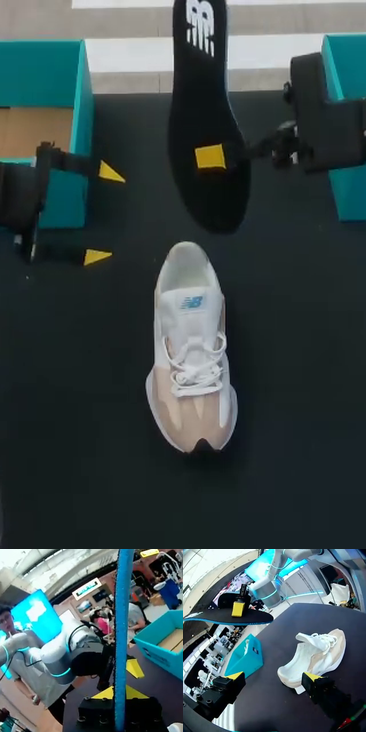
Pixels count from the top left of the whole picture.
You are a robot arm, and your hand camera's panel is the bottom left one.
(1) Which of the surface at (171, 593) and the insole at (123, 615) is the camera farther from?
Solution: The surface at (171, 593).
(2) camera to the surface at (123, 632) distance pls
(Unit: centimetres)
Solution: 6.2 centimetres.
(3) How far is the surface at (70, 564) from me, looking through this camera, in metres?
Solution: 5.413 metres.
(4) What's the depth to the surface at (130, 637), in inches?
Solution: 75.2 inches.
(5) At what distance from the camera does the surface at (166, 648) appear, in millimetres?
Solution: 562 millimetres.
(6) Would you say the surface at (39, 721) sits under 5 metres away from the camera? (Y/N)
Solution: Y.
